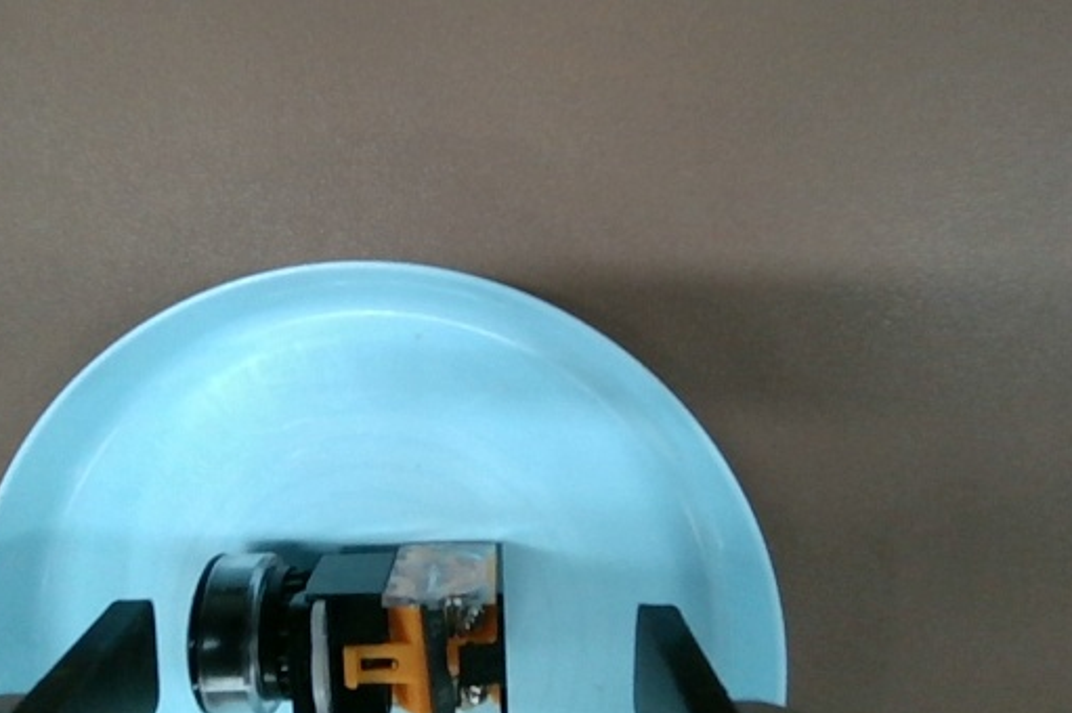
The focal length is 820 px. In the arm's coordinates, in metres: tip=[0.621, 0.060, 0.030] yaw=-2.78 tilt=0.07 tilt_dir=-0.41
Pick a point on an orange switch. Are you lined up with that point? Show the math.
Orange switch: pixel (378, 663)
Going straight down, the gripper lands at: (396, 649)
Offset right in the picture ~ -0.003 m
Offset up in the picture ~ -0.003 m
Picture right, in the arm's axes = (cos(yaw), sin(yaw)) = (cos(-2.78), sin(-2.78)) = (-0.935, -0.354)
Picture up, in the arm's axes = (-sin(yaw), cos(yaw)) = (0.354, -0.935)
Move = offset right * picture right + offset up * picture up = -0.003 * (-0.935, -0.354) + (-0.003) * (0.354, -0.935) = (0.002, 0.004) m
Target = tip + move = (0.621, 0.060) + (0.002, 0.004) = (0.623, 0.064) m
Length of the move = sqrt(0.002**2 + 0.004**2) = 0.004 m
Lined up (within 0.02 m)? 0.004 < 0.02, so yes
